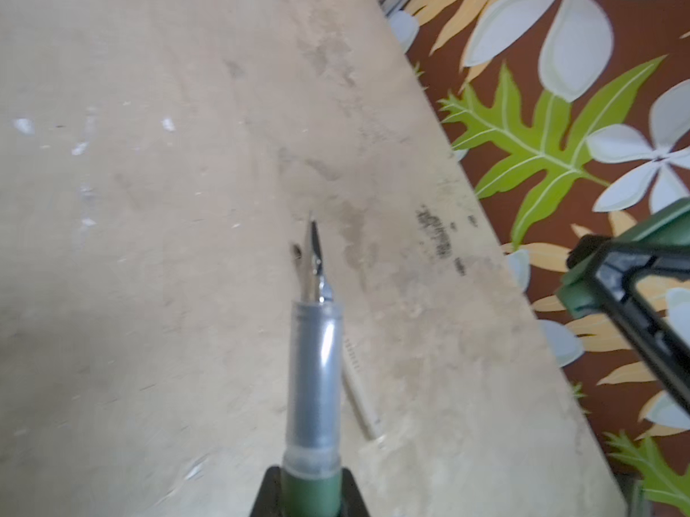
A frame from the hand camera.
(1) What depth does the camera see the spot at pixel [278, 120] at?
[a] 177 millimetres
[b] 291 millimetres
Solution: [b]
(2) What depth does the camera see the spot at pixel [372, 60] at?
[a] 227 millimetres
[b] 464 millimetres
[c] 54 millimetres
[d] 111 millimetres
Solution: [b]
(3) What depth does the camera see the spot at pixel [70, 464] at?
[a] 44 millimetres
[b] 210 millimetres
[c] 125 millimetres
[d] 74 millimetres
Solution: [c]
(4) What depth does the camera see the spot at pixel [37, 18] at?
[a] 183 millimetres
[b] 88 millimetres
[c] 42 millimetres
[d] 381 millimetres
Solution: [a]
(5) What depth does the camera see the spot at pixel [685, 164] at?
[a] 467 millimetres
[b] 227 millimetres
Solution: [a]
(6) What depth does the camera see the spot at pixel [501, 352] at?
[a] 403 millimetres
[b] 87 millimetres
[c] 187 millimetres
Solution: [a]
